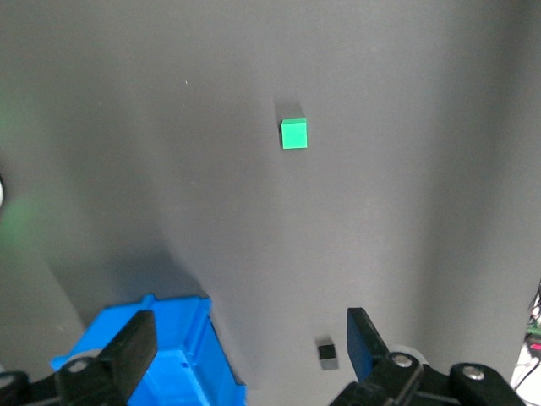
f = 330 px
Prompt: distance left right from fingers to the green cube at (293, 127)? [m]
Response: Right by 0.039 metres

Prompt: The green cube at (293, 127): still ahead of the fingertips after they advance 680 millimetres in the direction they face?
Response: No

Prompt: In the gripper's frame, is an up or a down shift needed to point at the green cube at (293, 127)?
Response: Up

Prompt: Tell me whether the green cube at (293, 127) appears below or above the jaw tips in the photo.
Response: Above

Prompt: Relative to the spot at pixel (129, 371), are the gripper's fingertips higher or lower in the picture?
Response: Higher

